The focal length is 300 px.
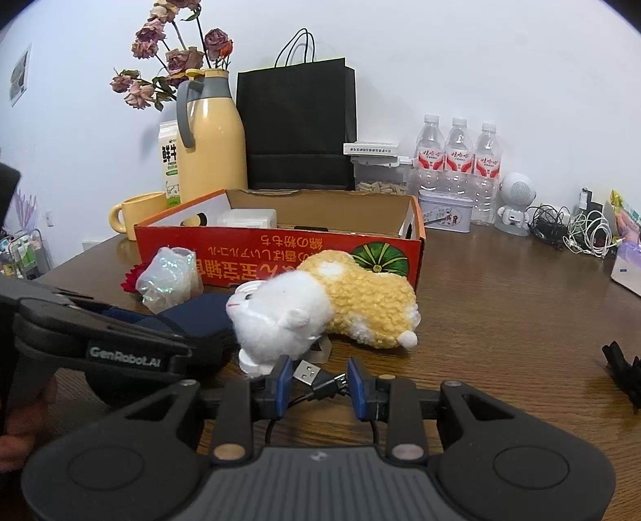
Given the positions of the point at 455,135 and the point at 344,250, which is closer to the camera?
the point at 344,250

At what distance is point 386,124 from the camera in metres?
0.621

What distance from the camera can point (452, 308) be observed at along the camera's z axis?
279mm

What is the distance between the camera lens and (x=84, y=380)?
0.566ft

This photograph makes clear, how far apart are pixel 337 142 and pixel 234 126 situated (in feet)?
0.647

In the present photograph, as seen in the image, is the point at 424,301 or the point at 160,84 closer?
the point at 424,301

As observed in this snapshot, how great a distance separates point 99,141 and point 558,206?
145.0 cm

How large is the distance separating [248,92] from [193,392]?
2.144ft

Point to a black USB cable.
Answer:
(319,376)

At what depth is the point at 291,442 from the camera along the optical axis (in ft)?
0.472

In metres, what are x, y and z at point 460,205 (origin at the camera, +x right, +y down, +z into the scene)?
(0.256, -0.106, 0.512)

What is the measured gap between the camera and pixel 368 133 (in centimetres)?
64.1

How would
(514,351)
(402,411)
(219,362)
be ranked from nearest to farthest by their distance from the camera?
(402,411) < (219,362) < (514,351)

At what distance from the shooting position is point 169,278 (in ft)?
0.786

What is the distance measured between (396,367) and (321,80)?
0.537m

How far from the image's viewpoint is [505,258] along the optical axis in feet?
1.350

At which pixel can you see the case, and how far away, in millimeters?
[209,313], 218 millimeters

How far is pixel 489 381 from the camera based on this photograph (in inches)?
7.17

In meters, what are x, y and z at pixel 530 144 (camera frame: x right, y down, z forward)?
(0.469, -0.276, 0.526)

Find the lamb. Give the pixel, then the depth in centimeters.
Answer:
[319, 306], 19.4 centimeters
